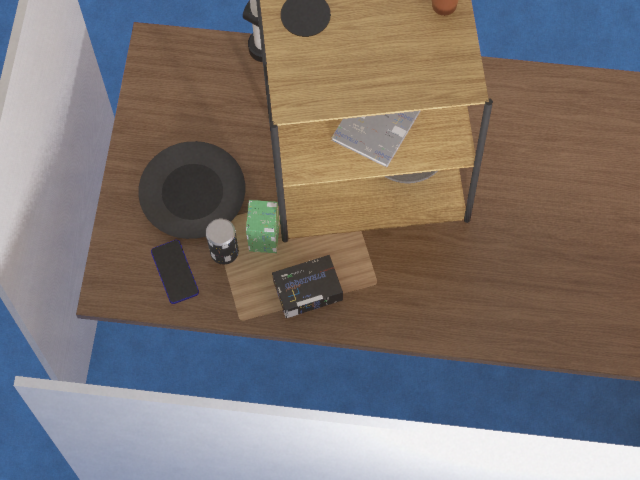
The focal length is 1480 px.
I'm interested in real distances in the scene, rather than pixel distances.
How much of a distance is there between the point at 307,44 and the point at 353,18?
11.0 centimetres

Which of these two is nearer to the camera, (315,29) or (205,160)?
(315,29)

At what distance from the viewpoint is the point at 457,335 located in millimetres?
3333

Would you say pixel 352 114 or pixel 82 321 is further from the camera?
pixel 82 321

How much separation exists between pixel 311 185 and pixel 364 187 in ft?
0.41

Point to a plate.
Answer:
(191, 188)

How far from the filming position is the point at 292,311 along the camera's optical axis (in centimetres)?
332.7

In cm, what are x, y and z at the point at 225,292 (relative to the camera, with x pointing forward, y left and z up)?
(338.2, 21.5, -12.0)

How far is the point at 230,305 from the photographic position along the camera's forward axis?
337.0 cm

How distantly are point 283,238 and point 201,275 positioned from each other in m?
0.21

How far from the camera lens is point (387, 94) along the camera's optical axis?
2916 mm

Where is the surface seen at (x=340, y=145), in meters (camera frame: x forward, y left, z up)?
(3.194, -0.044, 0.203)

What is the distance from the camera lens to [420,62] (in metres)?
2.94

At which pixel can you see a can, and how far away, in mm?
(222, 241), 3298 mm

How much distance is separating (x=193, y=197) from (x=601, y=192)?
3.125 feet

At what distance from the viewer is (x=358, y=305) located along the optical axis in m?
3.37

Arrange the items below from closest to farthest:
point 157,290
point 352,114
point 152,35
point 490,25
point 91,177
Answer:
point 352,114 → point 157,290 → point 152,35 → point 91,177 → point 490,25

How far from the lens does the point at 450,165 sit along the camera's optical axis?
3171 millimetres

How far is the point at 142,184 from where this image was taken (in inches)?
136.69
